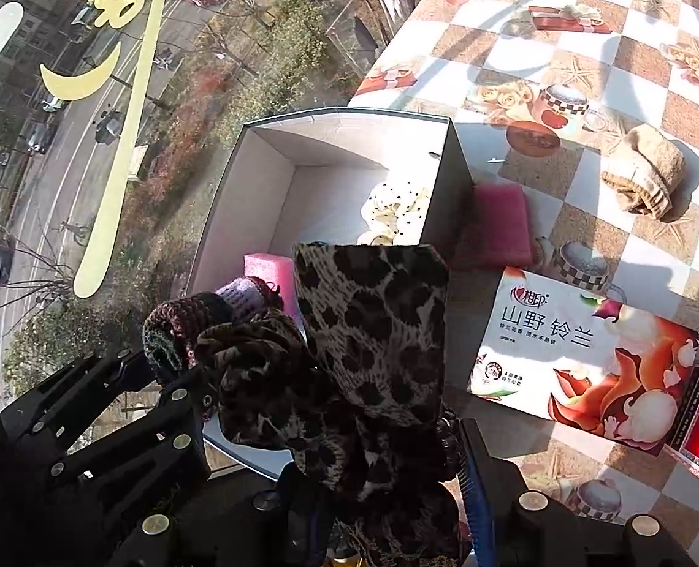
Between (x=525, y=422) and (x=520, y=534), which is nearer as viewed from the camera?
(x=520, y=534)

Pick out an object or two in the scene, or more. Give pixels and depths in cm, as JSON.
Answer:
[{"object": "white tissue pack", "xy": [576, 355], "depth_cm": 20.6}, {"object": "rolled beige cloth", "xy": [647, 177], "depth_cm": 22.3}, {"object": "leopard-print cloth", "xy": [374, 343], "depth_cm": 8.7}, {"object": "darker pink sponge", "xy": [496, 226], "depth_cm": 29.3}]

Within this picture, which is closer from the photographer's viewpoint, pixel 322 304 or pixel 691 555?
pixel 322 304

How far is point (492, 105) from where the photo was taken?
33.6cm

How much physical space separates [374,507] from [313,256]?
0.232ft

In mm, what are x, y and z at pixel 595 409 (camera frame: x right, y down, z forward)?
(157, 78, 195)

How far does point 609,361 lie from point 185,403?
23.8cm

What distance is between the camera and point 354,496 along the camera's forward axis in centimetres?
8.8

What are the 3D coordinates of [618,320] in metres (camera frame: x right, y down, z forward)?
(0.172, 0.019, 0.198)

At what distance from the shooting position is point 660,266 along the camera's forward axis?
0.786 feet

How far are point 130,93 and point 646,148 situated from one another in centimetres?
48.7

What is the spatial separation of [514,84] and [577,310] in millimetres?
257

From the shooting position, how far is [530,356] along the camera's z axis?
0.726 ft

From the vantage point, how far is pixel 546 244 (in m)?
0.289

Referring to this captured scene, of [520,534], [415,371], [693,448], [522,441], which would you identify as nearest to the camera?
[520,534]

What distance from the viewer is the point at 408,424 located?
0.089 meters

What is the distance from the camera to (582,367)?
203mm

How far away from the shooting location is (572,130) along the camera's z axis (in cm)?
29.4
